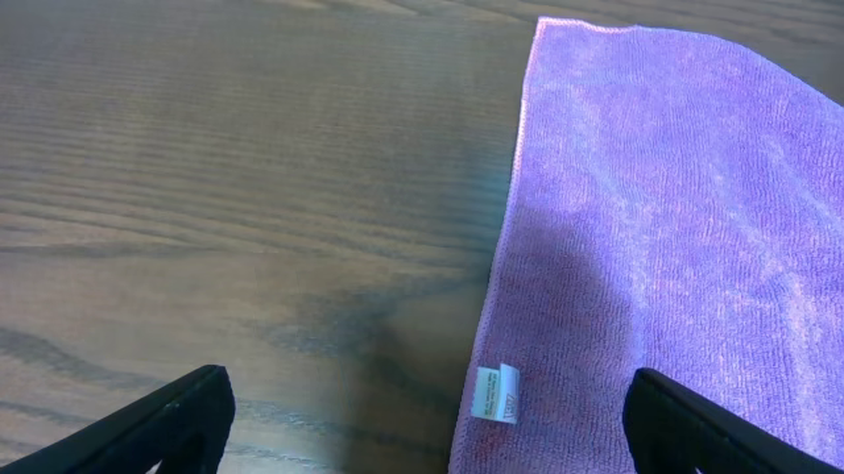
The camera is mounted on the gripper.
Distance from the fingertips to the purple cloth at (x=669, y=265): 7 inches.
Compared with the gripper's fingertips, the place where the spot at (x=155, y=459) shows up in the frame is lower.
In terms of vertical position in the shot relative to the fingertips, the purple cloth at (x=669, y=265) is further up.
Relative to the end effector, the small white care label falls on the right.
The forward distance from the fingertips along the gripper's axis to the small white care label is 3 inches.
